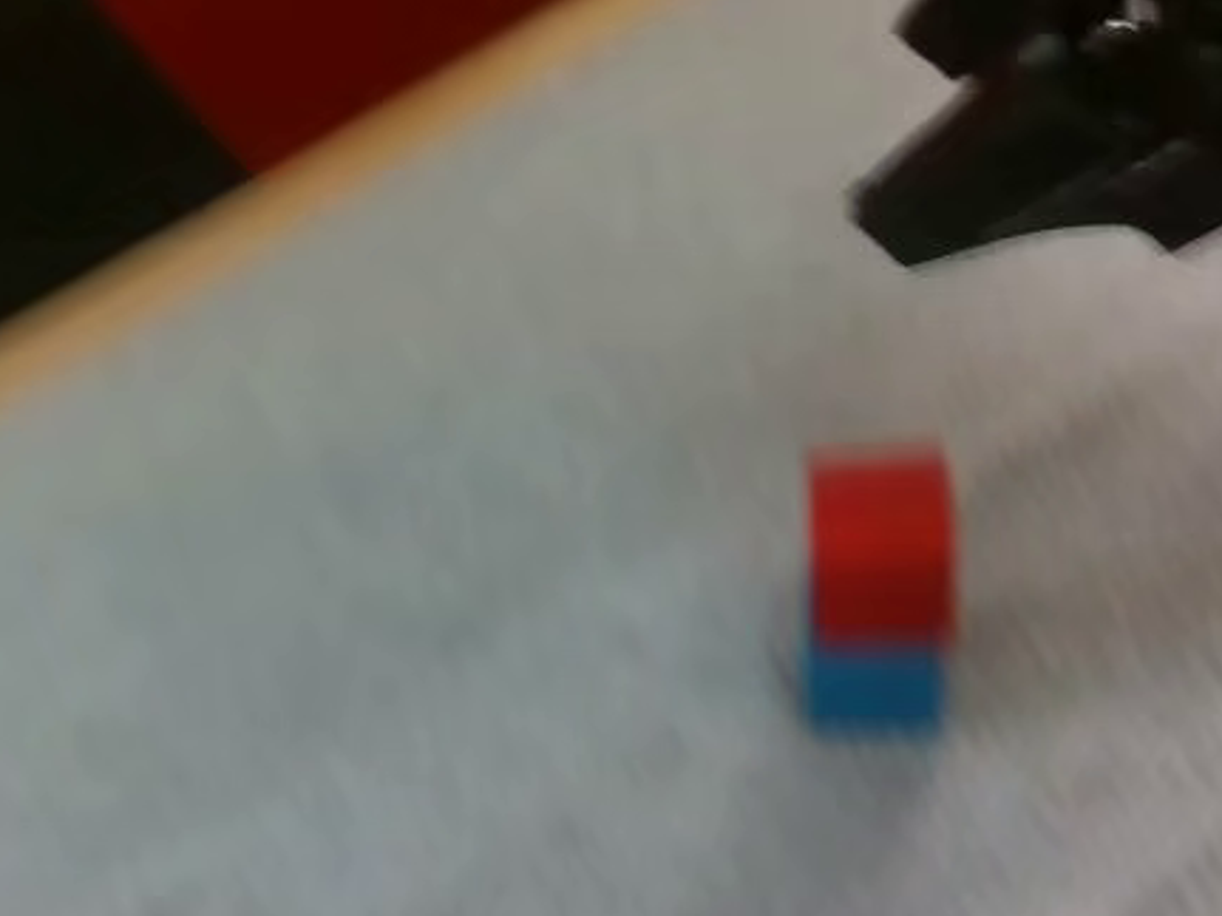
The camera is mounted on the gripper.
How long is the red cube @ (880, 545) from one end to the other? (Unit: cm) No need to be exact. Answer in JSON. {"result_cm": 6}
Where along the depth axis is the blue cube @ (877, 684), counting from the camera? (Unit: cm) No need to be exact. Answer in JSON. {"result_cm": 52}
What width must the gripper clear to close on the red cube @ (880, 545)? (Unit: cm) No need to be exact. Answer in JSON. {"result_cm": 4}
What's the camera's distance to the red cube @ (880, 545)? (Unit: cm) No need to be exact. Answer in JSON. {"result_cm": 49}
